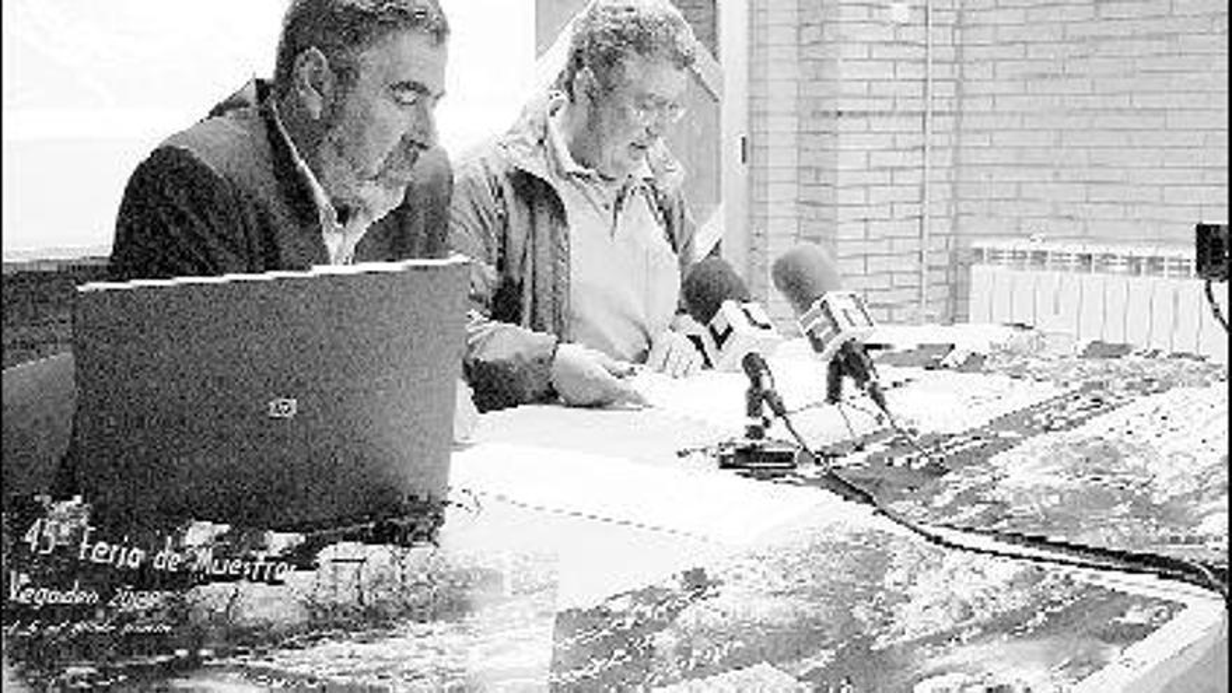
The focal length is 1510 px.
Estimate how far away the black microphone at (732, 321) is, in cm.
223.2
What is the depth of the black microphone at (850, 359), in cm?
189.6
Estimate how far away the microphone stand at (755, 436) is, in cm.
189.9
